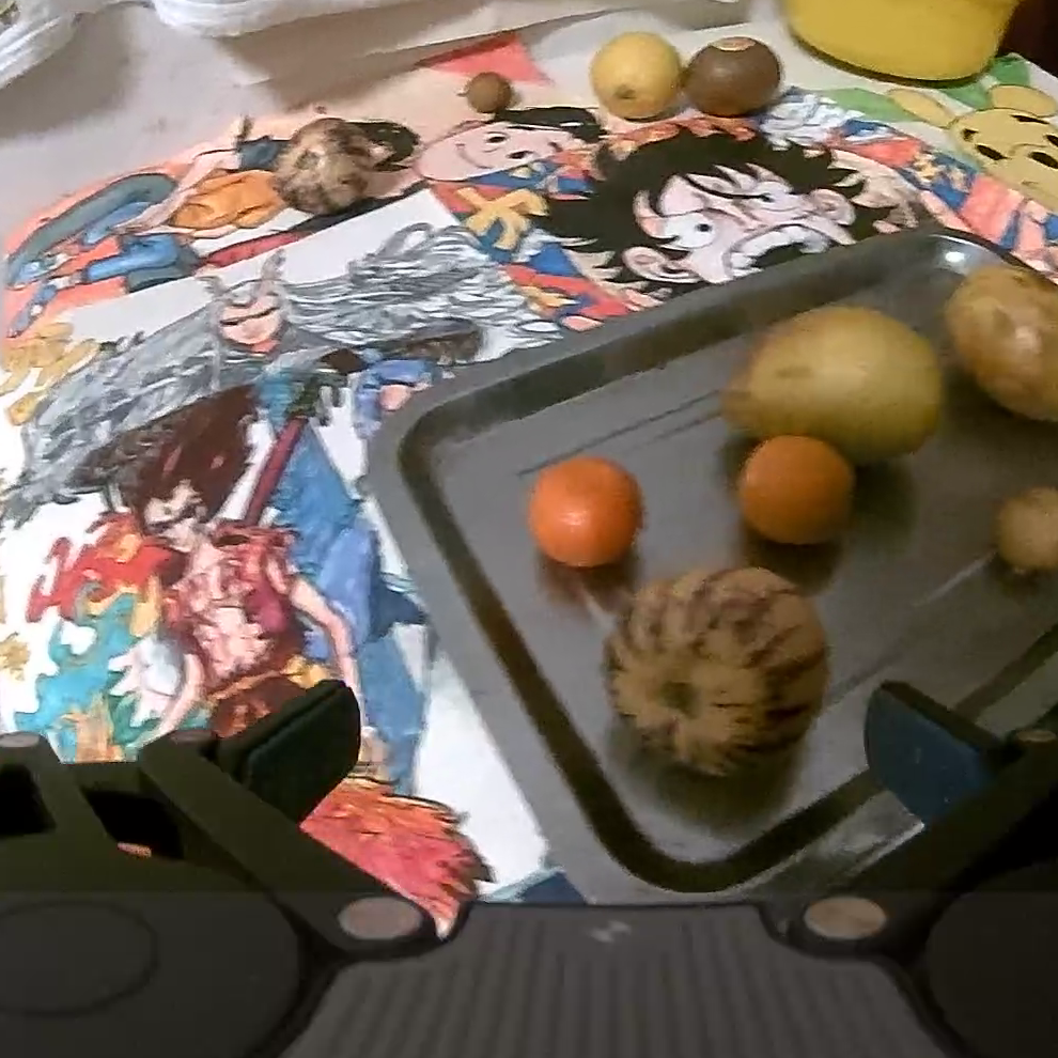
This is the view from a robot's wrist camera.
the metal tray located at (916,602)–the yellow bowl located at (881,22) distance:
43.6 centimeters.
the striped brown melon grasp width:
5.2 centimeters.
